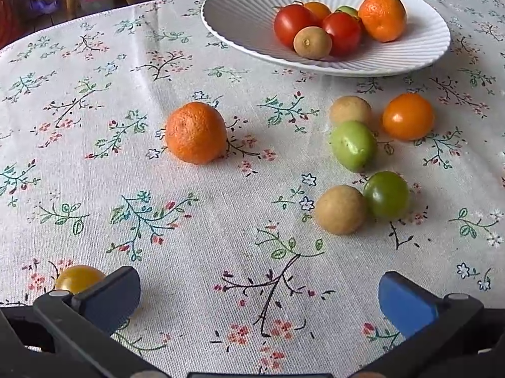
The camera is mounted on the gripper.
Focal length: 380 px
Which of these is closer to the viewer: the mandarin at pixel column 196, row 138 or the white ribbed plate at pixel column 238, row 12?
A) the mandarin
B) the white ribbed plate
A

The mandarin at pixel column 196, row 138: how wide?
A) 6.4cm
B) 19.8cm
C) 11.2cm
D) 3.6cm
D

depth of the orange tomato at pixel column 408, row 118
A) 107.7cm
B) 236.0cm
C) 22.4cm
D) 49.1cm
C

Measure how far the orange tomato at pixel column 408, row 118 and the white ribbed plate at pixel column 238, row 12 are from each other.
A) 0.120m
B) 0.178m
B

